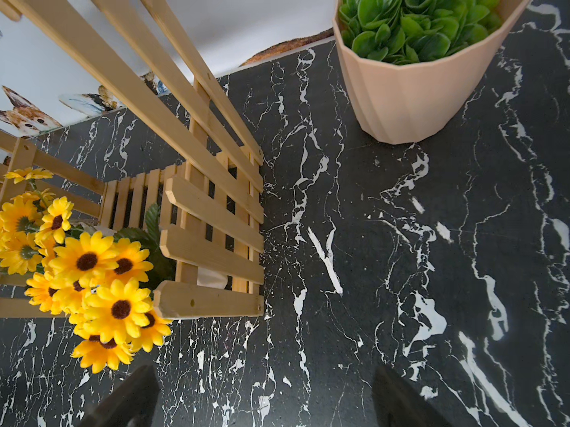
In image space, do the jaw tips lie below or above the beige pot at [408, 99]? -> In the picture, the jaw tips are below the beige pot at [408, 99].
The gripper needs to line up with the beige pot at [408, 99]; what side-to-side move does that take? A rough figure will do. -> Probably 12 cm to the right.
